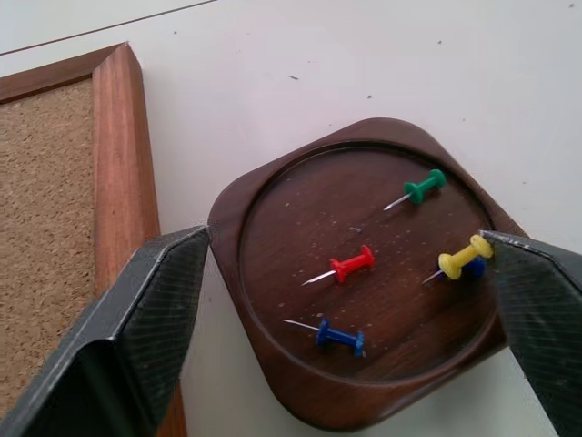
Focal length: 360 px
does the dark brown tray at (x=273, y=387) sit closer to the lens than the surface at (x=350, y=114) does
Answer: Yes
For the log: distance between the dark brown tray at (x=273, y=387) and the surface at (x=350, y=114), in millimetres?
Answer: Approx. 116 millimetres
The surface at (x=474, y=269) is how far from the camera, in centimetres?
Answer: Approx. 11.5 centimetres
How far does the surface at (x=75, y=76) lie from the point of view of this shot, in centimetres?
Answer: Approx. 17.6 centimetres
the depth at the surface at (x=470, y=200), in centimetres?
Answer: Approx. 13.1 centimetres
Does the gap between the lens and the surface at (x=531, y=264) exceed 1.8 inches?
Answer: Yes
